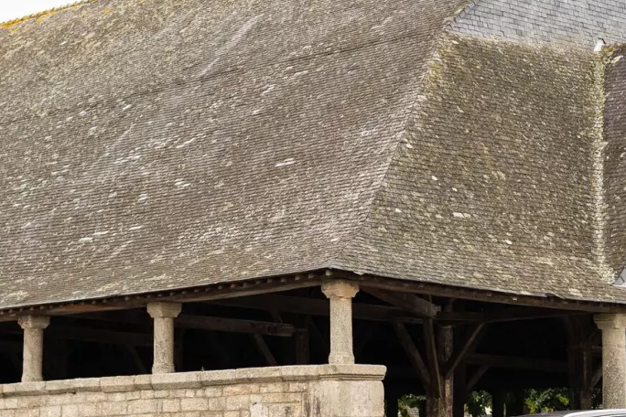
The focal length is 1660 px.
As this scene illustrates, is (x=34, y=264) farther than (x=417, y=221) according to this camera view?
Yes

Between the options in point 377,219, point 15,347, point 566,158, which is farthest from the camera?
point 15,347

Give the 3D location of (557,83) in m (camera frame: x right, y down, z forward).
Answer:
(3.62, -1.85, 24.55)

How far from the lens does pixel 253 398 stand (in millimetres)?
18945

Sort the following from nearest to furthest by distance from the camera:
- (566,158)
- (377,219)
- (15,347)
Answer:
(377,219)
(566,158)
(15,347)

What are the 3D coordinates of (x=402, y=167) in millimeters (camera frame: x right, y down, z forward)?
(1097, -501, 20408)

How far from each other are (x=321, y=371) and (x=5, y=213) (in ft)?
29.9

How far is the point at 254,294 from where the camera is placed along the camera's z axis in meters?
20.1

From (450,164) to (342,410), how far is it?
4.36 metres

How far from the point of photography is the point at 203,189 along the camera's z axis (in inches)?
892

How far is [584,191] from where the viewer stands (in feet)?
73.9

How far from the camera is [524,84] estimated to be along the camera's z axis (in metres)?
23.9

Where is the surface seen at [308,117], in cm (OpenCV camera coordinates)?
(-6, -126, 2297)

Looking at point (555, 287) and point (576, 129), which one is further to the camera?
point (576, 129)

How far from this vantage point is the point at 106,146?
25996mm

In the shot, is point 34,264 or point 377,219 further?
point 34,264

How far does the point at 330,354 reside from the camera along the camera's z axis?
731 inches

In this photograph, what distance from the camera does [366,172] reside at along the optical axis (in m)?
20.4

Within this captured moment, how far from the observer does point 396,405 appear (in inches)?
1422

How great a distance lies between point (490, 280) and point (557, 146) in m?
4.37

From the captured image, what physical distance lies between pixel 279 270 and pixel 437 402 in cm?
569

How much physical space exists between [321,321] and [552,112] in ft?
20.7

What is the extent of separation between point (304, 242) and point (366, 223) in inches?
30.4
